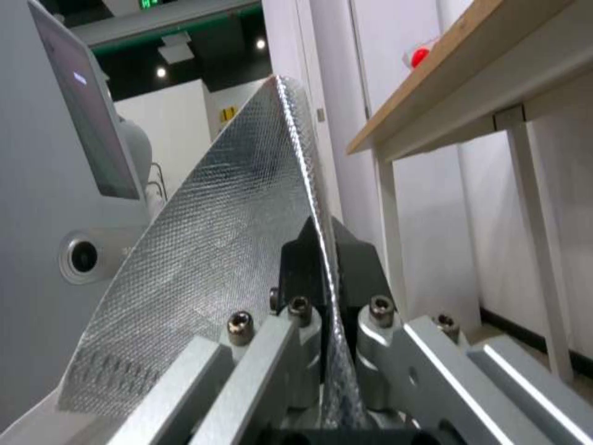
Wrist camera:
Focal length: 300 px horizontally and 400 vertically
Q: I want to know how far pixel (420, 102) is from the camera. In inches, please. Format: JSON
A: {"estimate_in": 21}
Q: Give me the range from the camera to pixel (280, 166). In inches, please. Format: JSON
A: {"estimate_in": 6}
Q: Compared with pixel (176, 174), is pixel (197, 274) closer to the camera? Format: JSON
A: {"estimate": true}
Q: distance from camera to pixel (345, 60)? In inches, please. Format: JSON
A: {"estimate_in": 52}
Q: How far back from the lens is pixel (511, 38)? In inches, please. Format: JSON
A: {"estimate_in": 14}
